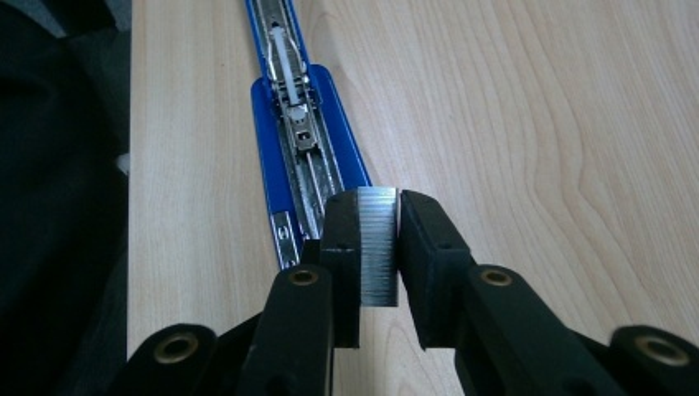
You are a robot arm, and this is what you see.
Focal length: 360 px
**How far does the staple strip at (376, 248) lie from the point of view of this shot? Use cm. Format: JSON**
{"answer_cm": 9.5}

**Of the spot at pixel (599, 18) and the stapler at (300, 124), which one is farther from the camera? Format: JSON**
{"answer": "spot at pixel (599, 18)"}

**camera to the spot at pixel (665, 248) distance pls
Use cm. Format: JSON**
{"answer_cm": 18.9}

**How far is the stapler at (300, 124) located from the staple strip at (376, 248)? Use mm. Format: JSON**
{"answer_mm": 101}

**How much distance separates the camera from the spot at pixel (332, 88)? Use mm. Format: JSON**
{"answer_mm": 206}

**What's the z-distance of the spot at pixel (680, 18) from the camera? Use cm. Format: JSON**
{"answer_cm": 23.1}

